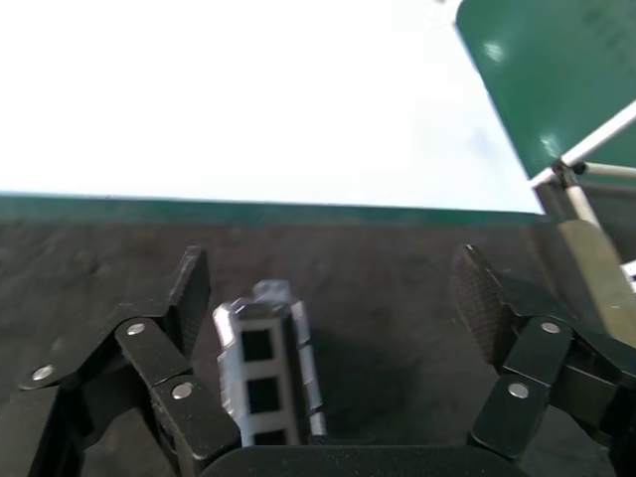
Q: The black container at (264, 370) is how far from the camera (centimeters)? Roughly is fine. Use a full sentence.
A: From the lens, the black container at (264, 370) is about 16 centimetres away.
Q: The point at (472, 89) is how far from the camera (centimeters)? Roughly is fine. Use a full sentence.
A: From the lens, the point at (472, 89) is about 56 centimetres away.
Q: The point at (465, 87) is how far from the camera (centimeters)? Roughly is fine. Use a full sentence.
A: From the lens, the point at (465, 87) is about 56 centimetres away.
Q: The point at (204, 444) is how far from the camera (centimeters)? Roughly is fine. Use a full sentence.
A: From the lens, the point at (204, 444) is about 7 centimetres away.
Q: The point at (149, 105) is how far from the camera (centimeters)? Roughly is fine. Use a full sentence.
A: From the lens, the point at (149, 105) is about 36 centimetres away.
Q: The point at (127, 25) is how far from the camera (centimeters)? Roughly is fine. Use a full sentence.
A: From the lens, the point at (127, 25) is about 38 centimetres away.
Q: What margin of depth does the point at (487, 177) have over the point at (140, 54) (centimeters)? Roughly is fine. Use a full sentence.
A: The depth of the point at (487, 177) minus the depth of the point at (140, 54) comes out to 13 centimetres.
